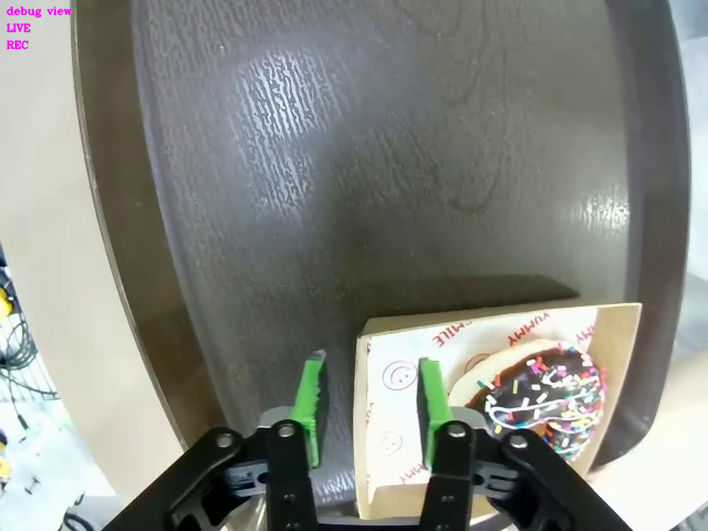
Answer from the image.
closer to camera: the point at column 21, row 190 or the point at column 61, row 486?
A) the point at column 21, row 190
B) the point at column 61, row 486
A) the point at column 21, row 190
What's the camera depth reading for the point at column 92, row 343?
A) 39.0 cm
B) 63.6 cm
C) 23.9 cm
A) 39.0 cm
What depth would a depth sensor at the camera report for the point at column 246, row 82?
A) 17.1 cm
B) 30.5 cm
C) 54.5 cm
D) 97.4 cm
B) 30.5 cm
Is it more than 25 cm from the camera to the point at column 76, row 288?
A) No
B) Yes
B) Yes
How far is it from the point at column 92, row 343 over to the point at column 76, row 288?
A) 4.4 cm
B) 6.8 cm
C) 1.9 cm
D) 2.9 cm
B) 6.8 cm
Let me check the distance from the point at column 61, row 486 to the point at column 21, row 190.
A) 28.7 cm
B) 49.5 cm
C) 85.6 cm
B) 49.5 cm
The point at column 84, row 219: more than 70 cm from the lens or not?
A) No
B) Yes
A) No
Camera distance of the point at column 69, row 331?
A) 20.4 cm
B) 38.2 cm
B) 38.2 cm
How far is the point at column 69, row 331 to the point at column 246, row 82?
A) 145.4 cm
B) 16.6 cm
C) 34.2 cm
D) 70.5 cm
C) 34.2 cm
